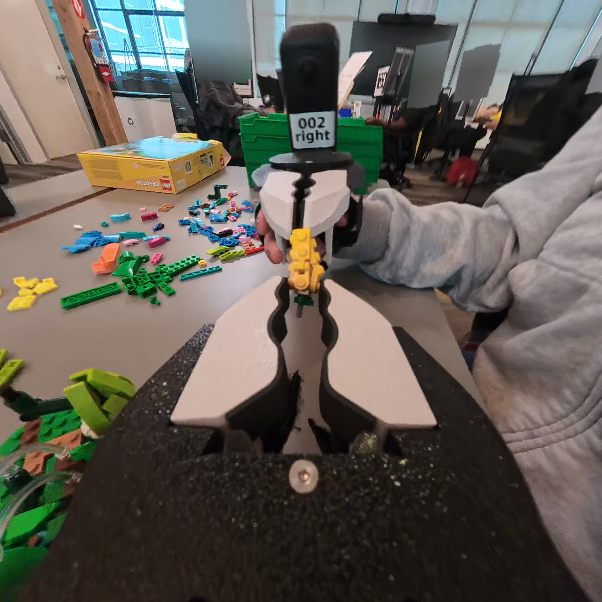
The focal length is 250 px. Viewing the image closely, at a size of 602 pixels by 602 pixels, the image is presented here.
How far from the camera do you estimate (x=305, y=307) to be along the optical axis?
0.262 metres

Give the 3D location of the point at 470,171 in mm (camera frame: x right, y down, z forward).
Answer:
(2173, -1654, 3239)

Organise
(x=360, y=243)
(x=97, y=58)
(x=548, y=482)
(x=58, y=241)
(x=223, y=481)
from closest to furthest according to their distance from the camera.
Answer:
(x=223, y=481)
(x=548, y=482)
(x=360, y=243)
(x=58, y=241)
(x=97, y=58)

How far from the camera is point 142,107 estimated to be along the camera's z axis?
351.0 cm

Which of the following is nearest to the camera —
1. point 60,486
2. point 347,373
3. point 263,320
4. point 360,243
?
point 347,373

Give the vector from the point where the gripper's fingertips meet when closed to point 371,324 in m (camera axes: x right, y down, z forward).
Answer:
(0.026, 0.019, -0.049)

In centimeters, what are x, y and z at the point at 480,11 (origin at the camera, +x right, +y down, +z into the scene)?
(299.7, -483.4, 421.7)

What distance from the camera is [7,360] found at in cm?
19.4

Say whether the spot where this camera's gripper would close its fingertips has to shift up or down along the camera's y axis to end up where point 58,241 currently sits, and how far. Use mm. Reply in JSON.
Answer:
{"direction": "up", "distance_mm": 70}

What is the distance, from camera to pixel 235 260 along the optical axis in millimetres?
327

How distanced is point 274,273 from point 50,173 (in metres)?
4.188

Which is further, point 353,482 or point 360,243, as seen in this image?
point 360,243

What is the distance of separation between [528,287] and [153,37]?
254.35 inches

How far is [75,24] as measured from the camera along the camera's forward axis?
7.782 ft

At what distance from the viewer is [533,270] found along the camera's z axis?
0.243m

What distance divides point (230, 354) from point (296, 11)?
707.4 centimetres

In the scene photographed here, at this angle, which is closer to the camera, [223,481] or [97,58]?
[223,481]

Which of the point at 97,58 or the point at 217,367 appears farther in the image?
the point at 97,58

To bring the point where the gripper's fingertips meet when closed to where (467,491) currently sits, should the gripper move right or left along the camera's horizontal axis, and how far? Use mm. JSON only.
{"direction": "right", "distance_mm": 33}

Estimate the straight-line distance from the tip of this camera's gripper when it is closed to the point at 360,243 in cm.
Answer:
16.4

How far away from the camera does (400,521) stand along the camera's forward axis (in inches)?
1.72

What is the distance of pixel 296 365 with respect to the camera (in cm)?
20.5

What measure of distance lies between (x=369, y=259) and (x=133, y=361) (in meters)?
0.256

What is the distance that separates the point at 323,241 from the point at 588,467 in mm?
246

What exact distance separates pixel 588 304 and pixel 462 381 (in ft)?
0.336

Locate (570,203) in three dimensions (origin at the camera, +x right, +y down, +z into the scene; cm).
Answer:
(25.9, -9.4, 24.3)

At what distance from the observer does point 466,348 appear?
449mm
